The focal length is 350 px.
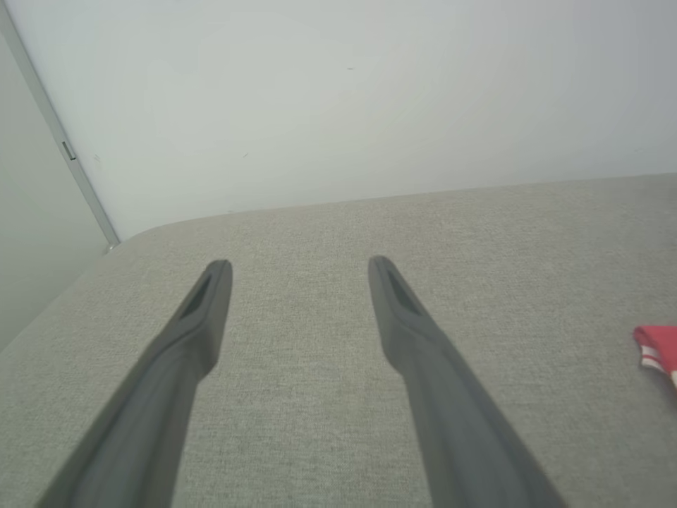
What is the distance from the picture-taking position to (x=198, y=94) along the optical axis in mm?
592

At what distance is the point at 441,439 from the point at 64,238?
0.786 metres

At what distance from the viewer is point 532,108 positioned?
581 millimetres

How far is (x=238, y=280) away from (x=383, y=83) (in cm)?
42.6

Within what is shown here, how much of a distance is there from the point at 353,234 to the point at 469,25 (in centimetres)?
40.0

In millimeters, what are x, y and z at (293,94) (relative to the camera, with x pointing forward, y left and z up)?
(586, 79, 276)

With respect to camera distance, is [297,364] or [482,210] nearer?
[297,364]

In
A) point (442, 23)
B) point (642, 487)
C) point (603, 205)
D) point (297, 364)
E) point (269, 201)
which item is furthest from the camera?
point (269, 201)

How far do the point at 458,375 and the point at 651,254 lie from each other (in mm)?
339

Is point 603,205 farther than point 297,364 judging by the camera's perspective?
Yes

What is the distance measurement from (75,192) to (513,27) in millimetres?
841

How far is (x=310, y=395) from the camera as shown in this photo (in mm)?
226

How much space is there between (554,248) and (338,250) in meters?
0.202

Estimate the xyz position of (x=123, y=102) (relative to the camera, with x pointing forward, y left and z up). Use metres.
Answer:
(0.601, 0.400, 0.281)

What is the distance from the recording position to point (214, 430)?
0.215 metres

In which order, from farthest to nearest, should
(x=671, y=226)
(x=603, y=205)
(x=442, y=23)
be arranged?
(x=442, y=23) → (x=603, y=205) → (x=671, y=226)

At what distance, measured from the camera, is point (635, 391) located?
8.04 inches

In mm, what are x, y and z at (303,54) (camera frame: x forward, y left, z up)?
(553, 57, 328)

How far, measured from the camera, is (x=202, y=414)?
0.224 m

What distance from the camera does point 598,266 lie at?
0.295 metres

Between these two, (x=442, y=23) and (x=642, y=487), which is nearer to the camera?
(x=642, y=487)

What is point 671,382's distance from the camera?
0.675 ft

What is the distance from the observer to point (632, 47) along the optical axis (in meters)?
0.526
